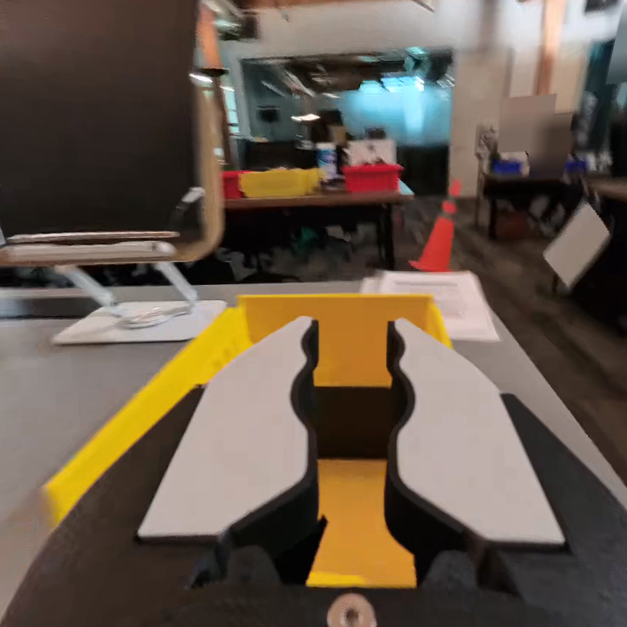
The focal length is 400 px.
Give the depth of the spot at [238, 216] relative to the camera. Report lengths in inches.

Approximately 83.3 inches

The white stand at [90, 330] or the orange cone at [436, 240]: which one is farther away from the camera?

The orange cone

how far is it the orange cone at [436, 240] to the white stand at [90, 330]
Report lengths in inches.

Approximately 110.8 inches

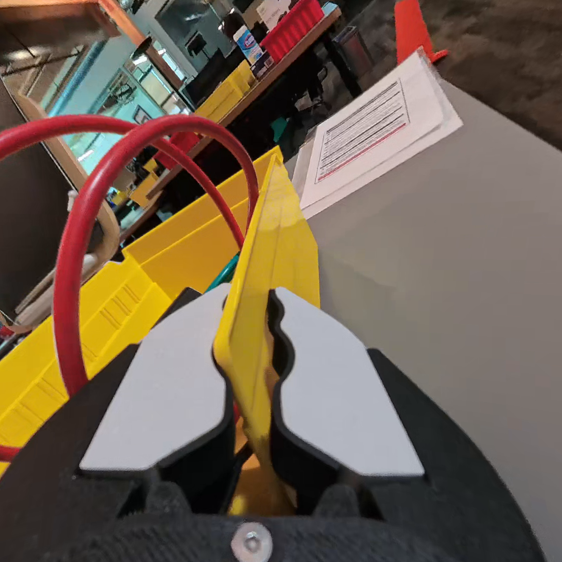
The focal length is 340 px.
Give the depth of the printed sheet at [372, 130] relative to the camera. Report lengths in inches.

Approximately 18.6 inches

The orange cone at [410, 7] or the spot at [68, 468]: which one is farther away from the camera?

The orange cone at [410, 7]

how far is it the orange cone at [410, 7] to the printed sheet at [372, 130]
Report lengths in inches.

Approximately 102.8 inches

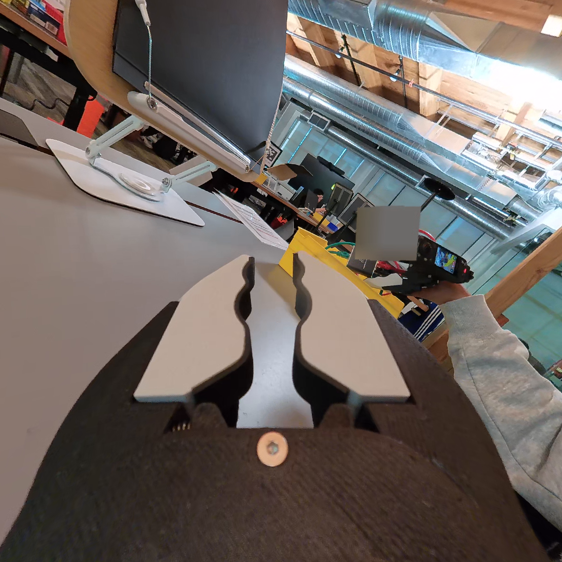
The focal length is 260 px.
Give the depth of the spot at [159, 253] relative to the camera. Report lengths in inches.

Approximately 12.7 inches

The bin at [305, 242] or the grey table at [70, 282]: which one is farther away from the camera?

The bin

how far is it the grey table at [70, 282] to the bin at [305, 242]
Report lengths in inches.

Approximately 17.7 inches

